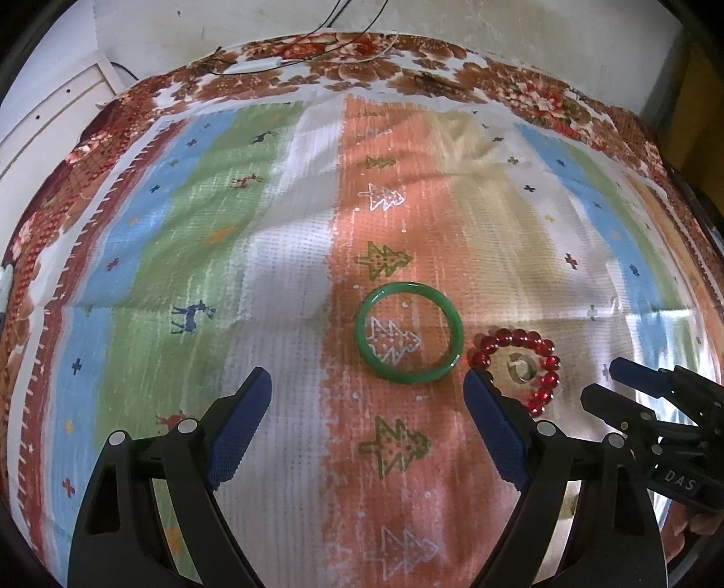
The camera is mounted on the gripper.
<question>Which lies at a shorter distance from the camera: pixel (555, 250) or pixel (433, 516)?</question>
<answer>pixel (433, 516)</answer>
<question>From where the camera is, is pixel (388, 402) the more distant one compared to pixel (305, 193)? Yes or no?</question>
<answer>no</answer>
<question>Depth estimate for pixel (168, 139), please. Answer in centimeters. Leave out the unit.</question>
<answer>32.0</answer>
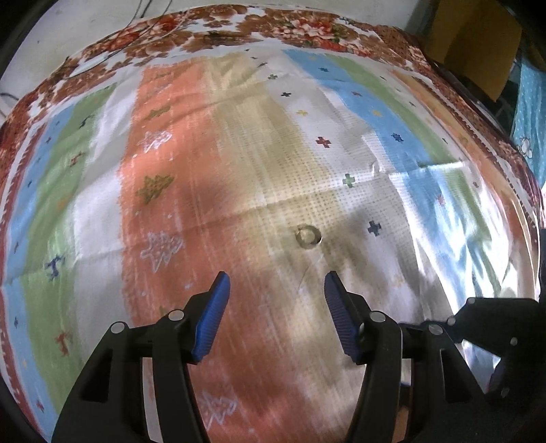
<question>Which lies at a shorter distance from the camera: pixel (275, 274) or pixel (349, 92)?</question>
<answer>pixel (275, 274)</answer>
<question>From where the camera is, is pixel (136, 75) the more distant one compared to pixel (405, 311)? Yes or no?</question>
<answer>yes</answer>
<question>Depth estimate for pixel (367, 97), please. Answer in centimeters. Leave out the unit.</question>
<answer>30.9</answer>
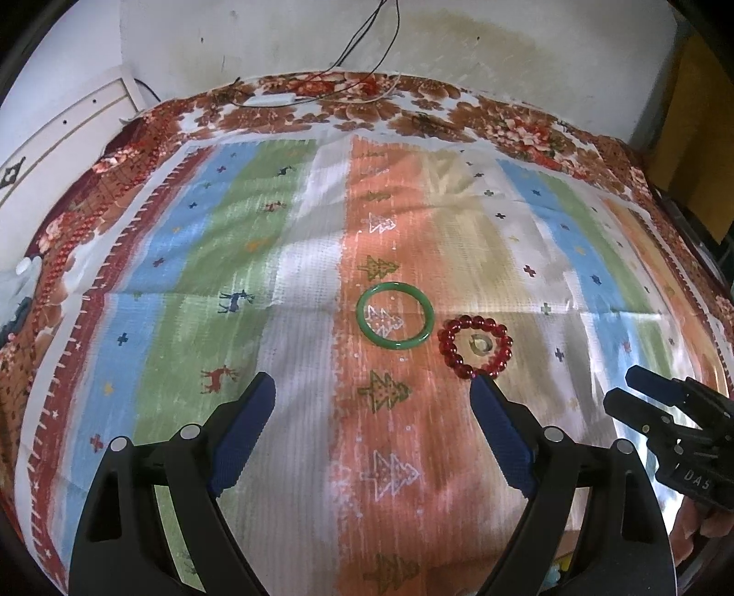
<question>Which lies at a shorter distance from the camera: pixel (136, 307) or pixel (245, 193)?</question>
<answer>pixel (136, 307)</answer>
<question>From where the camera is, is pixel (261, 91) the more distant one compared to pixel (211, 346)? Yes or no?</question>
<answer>yes</answer>
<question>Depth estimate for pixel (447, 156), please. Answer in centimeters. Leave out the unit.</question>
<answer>48.4</answer>
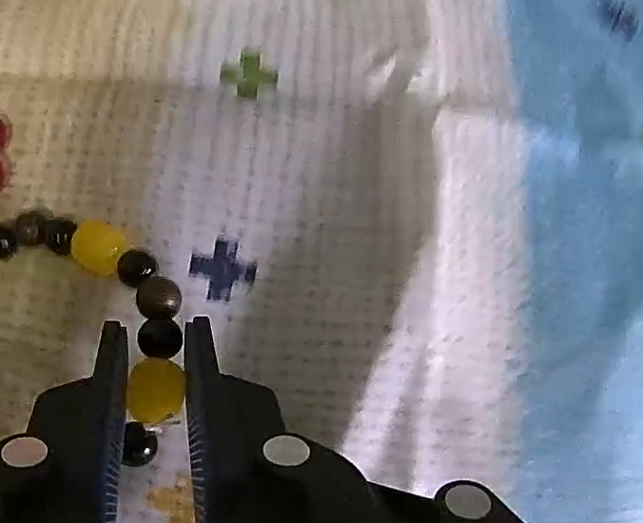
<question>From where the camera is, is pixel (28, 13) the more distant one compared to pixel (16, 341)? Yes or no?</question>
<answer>yes</answer>
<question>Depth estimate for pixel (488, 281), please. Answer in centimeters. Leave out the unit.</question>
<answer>14.9</answer>
